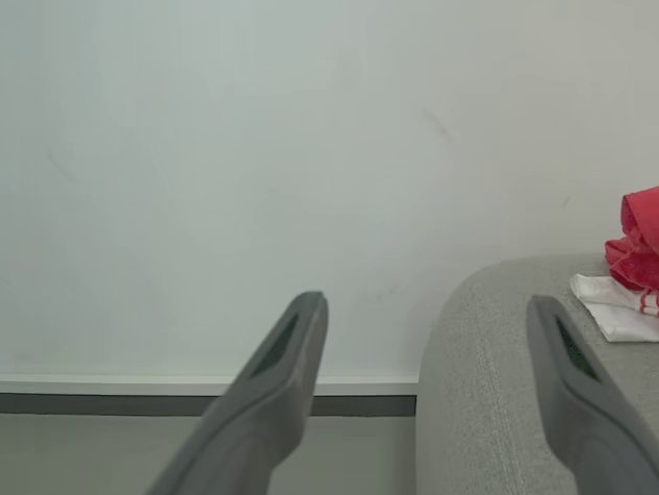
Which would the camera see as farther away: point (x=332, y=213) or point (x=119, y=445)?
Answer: point (x=119, y=445)
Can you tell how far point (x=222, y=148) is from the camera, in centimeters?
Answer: 60.5 cm
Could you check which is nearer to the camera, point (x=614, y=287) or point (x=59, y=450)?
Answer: point (x=614, y=287)
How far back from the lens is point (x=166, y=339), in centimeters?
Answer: 73.1 cm
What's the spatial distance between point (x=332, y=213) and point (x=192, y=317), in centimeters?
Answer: 24.3 cm
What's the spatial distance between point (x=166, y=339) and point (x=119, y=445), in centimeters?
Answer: 16.5 cm
